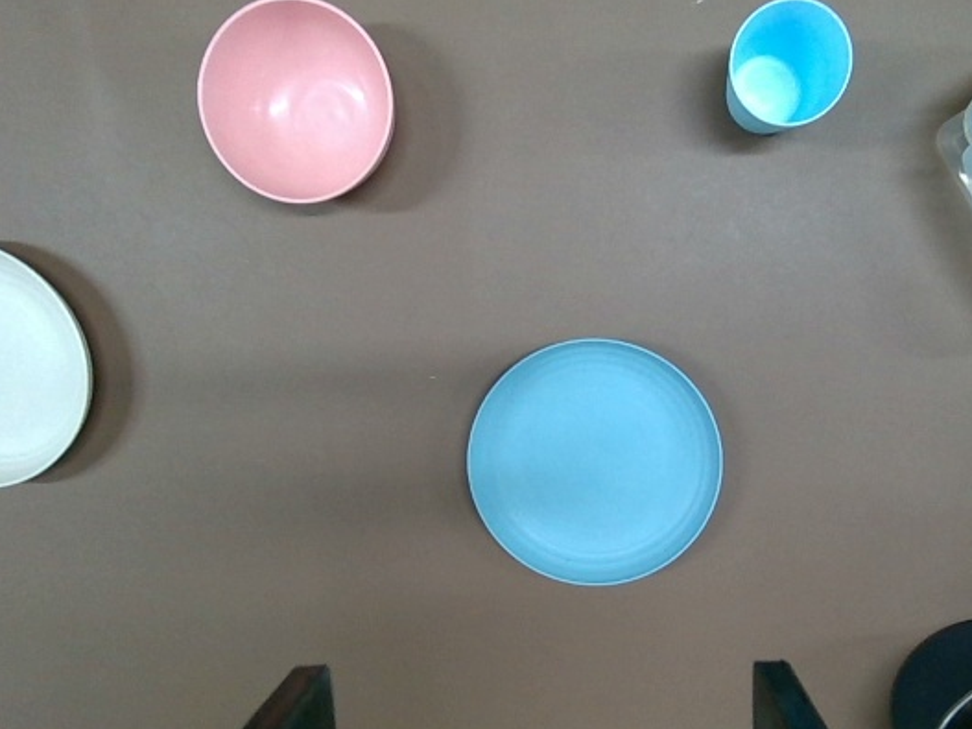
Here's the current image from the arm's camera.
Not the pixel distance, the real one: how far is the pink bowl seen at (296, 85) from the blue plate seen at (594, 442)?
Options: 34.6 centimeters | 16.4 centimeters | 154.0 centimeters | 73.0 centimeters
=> 34.6 centimeters
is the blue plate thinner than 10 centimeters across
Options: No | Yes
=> No
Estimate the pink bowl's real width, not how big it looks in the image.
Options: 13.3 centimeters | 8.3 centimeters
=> 13.3 centimeters
